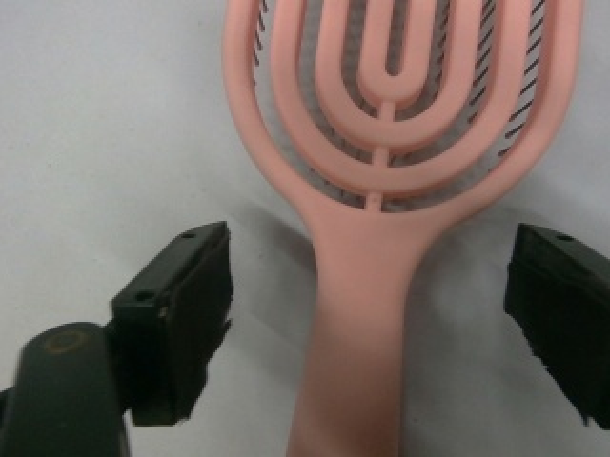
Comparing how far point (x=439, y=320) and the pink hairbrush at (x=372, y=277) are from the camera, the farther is point (x=439, y=320).
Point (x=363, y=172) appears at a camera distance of 88 millimetres.
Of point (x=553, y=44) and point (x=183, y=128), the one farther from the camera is point (x=183, y=128).
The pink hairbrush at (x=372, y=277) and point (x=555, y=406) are 65 millimetres apart.
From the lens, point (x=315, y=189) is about 91 millimetres away.
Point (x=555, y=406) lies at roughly 105 millimetres from the camera.
